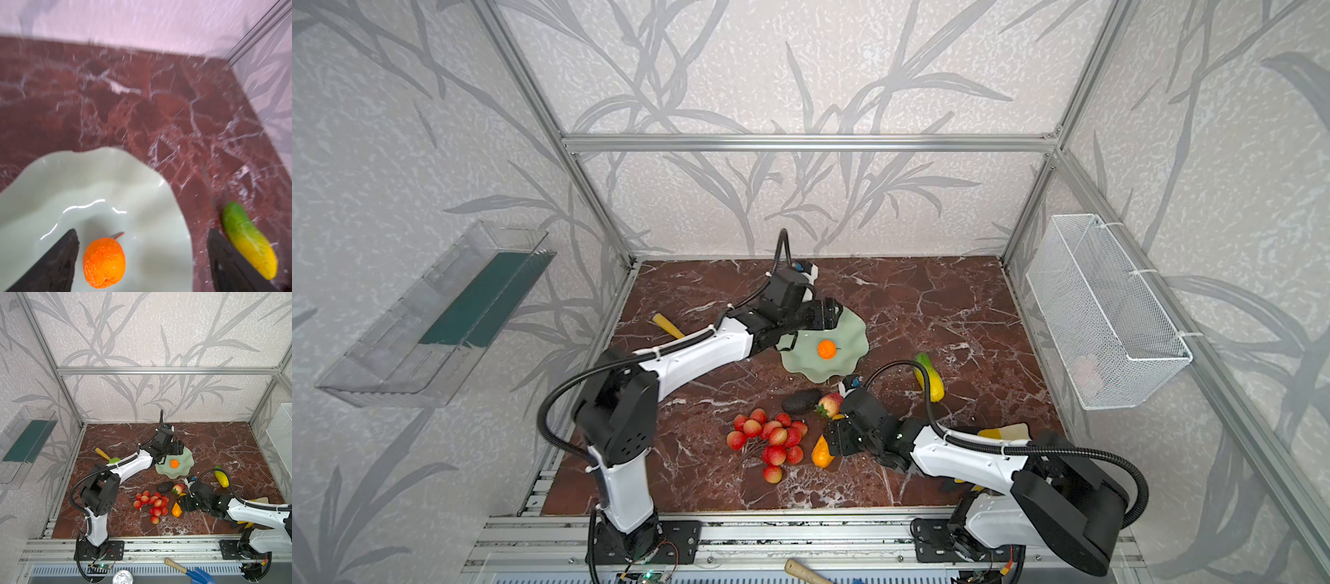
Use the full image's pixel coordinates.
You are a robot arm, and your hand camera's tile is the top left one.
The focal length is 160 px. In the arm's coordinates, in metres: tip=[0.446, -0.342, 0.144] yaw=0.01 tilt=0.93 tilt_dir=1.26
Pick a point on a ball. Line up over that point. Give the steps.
Ball: at (104, 263)
Spot straight below the gripper: (97, 228)
Offset right in the picture ≈ 0.003 m
Offset up in the picture ≈ -0.030 m
Picture right, in the arm's axes = (cos(yaw), sin(yaw)) = (cos(0.01), sin(0.01)) = (1.000, 0.010)
Picture up, in the arm's axes = (-sin(yaw), cos(yaw)) = (-0.010, 1.000)
Move = offset right · picture right + offset up · picture up = 0.003 · (1.000, 0.010) + (-0.030) · (-0.010, 1.000) = (0.003, -0.030) m
New position = tip + move = (0.446, -0.342) + (0.003, -0.030) = (0.449, -0.372) m
Distance to move = √(0.003² + (-0.030)²) = 0.030 m
Lined up already (within 0.02 m)? 0.030 ≥ 0.02, so no
